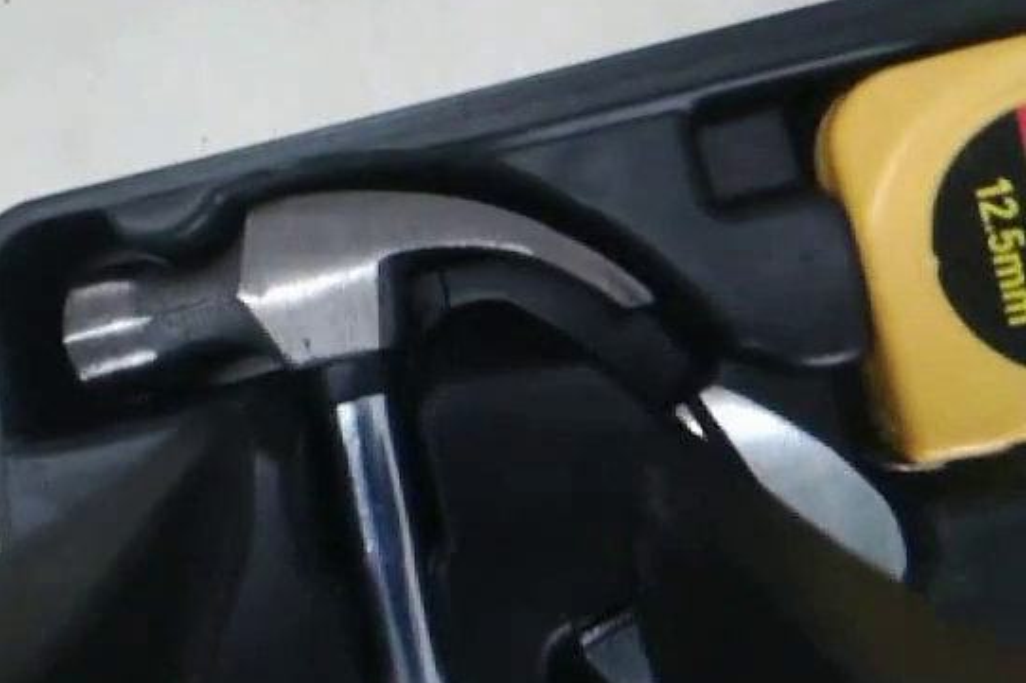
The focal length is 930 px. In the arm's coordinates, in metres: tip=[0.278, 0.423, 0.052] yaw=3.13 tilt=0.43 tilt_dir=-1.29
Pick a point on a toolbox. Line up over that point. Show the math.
Toolbox: pixel (671, 156)
Going straight down, the gripper lands at: (446, 466)
Offset right in the image ~ 0.033 m
Offset up in the image ~ 0.049 m
Image right, in the arm's axes = (cos(yaw), sin(yaw)) = (cos(3.13), sin(3.13)) = (-1.000, 0.012)
Image up, in the arm's axes = (-sin(yaw), cos(yaw)) = (-0.012, -1.000)
Move = offset right * image right + offset up * image up = 0.033 * (-1.000, 0.012) + 0.049 * (-0.012, -1.000) = (-0.034, -0.049) m
Target = tip + move = (0.278, 0.423) + (-0.034, -0.049) = (0.244, 0.374) m
Length of the move = sqrt((-0.034)**2 + (-0.049)**2) = 0.060 m
Lined up before the move (within 0.02 m)? 0.060 >= 0.02, so no
